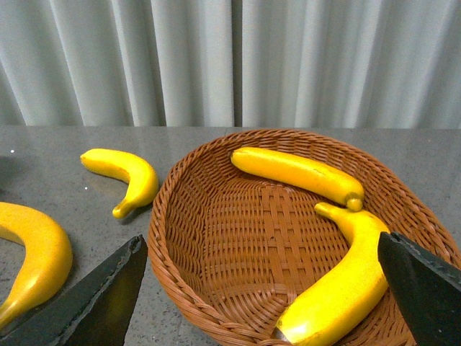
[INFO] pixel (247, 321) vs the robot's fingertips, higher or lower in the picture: Lower.
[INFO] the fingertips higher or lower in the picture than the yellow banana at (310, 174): Lower.
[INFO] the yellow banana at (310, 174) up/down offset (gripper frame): 4.5 in down.
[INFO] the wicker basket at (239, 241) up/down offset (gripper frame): 5.9 in down.
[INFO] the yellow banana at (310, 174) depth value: 14.6 in.
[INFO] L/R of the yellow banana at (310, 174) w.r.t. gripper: Right.
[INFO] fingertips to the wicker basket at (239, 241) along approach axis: 6.3 in.
